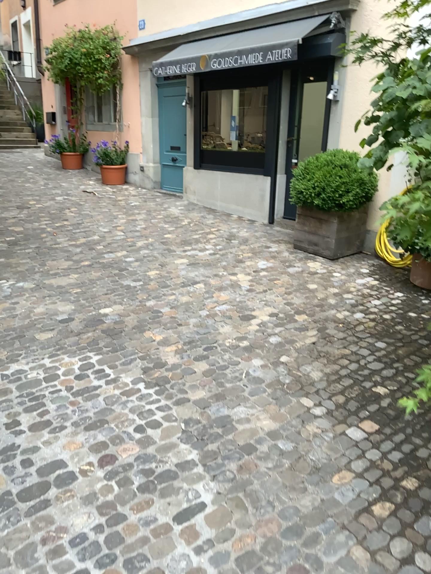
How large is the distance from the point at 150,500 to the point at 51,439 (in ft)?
2.13

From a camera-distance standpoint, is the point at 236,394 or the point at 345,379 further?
the point at 345,379

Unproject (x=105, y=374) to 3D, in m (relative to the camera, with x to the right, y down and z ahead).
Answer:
(-0.67, 0.58, 2.94)

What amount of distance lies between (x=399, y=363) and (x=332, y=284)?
1.50 m

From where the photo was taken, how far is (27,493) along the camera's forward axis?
6.65 ft

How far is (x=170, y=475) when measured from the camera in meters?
2.16

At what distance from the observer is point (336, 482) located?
7.09ft

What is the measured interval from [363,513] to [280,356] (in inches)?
52.9

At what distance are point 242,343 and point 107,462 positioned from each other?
1.44 metres

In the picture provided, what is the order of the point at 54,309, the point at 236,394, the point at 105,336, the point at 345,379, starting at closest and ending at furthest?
the point at 236,394 → the point at 345,379 → the point at 105,336 → the point at 54,309

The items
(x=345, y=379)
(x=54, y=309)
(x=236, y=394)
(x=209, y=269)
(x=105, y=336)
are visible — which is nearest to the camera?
(x=236, y=394)

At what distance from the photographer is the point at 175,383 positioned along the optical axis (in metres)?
2.89

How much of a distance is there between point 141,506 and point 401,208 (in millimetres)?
1591

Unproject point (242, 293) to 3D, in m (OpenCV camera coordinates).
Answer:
(0.25, 0.12, 4.29)

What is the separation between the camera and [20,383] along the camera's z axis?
9.27 feet

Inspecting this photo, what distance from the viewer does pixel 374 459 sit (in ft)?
7.58

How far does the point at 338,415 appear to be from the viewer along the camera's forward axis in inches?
104

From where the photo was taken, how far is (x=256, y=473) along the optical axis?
2.20 metres

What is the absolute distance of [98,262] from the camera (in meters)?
4.92

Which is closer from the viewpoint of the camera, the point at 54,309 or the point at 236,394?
the point at 236,394

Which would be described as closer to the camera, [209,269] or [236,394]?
[236,394]

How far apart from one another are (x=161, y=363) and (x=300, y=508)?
1.37 meters

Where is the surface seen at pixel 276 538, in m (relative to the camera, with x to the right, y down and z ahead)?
(0.24, 1.01, 1.88)
